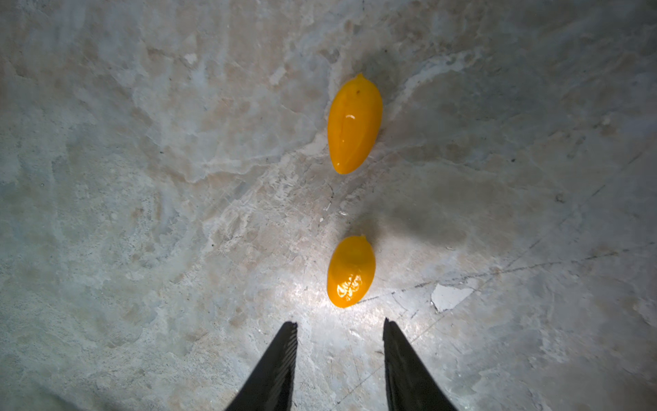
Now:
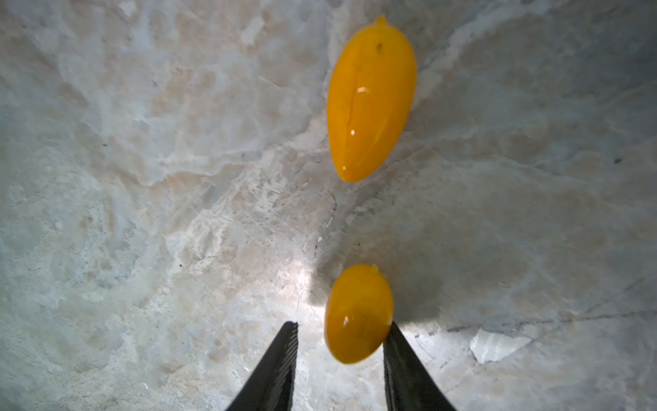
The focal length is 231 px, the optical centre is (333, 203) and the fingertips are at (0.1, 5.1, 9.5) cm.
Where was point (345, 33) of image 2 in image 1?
[339, 79]
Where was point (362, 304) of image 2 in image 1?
[353, 268]
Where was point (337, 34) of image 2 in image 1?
[334, 79]
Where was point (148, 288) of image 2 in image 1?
[184, 266]
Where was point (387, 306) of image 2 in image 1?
[371, 268]
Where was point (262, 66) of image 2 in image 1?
[284, 99]
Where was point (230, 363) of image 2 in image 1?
[247, 327]
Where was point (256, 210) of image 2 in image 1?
[275, 199]
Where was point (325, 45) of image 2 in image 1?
[326, 86]
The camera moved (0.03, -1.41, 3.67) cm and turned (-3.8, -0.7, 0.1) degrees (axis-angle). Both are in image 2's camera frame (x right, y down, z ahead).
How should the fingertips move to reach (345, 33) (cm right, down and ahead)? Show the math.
Match in image 1: (339, 79)
Lens distortion: small, but non-square pixels can throw off triangulation
Estimated depth ≈ 7.6 cm
Right of the camera ≈ 0.4 cm
Down from the camera ≈ -5.2 cm
Offset = (right, down, depth) - fingertips = (0.4, -5.2, 7.6) - (0.1, 5.1, 9.5) = (0.3, -10.3, -1.9) cm
If I closed now, would that point be between the fingertips? no
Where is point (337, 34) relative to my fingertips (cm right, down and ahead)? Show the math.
Match in image 1: (334, 79)
Lens distortion: small, but non-square pixels can throw off triangulation
Estimated depth ≈ 7.6 cm
Right of the camera ≈ 0.1 cm
Down from the camera ≈ -5.2 cm
Offset = (right, down, depth) - fingertips = (0.1, -5.2, 7.6) - (0.1, 5.1, 9.5) = (0.0, -10.3, -1.9) cm
If I closed now, would that point be between the fingertips? no
